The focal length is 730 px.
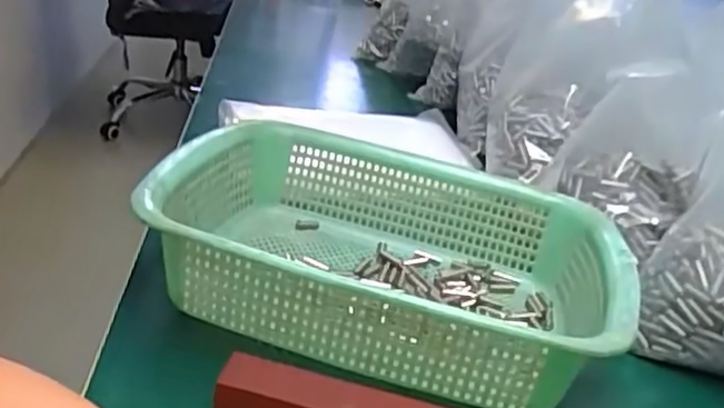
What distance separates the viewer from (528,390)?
1.312ft

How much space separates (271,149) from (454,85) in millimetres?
394

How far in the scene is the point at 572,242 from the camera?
1.758 ft

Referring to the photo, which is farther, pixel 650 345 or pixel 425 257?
pixel 425 257

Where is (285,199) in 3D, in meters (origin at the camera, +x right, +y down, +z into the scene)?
(-0.063, -0.004, 0.597)

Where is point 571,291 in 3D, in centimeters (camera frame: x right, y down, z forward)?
(15.2, 6.4, 53.0)

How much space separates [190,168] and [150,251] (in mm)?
60

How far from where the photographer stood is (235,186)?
1.807ft

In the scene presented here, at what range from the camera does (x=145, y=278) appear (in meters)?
0.475

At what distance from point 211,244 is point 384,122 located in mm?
436

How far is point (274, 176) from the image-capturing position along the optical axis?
1.945 ft

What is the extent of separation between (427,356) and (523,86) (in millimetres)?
415

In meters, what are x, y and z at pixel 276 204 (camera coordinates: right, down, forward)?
(-0.070, 0.000, 0.594)

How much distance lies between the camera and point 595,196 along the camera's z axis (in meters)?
0.565

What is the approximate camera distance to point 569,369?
1.277 feet

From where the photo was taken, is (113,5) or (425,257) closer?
(425,257)

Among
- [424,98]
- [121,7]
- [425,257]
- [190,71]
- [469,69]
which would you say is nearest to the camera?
[425,257]

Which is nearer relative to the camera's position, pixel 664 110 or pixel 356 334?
pixel 356 334

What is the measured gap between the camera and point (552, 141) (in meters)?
0.681

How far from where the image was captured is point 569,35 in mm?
725

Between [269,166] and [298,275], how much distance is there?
0.221 m

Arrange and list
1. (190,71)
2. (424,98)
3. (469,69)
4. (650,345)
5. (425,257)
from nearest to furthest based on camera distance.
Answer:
(650,345), (425,257), (469,69), (424,98), (190,71)

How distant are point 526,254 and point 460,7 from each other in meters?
0.515
